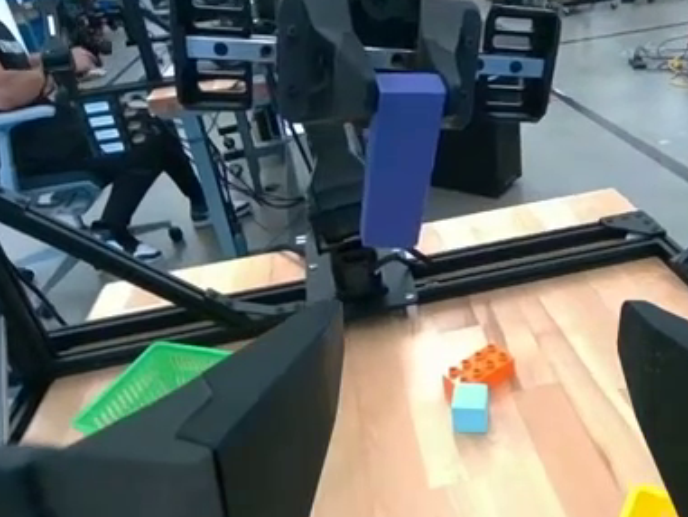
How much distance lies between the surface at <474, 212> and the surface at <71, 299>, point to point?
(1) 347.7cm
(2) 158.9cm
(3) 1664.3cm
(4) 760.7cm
2
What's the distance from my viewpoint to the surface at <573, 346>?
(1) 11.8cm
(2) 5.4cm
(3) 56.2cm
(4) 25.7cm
3
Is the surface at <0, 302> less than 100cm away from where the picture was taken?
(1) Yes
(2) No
1
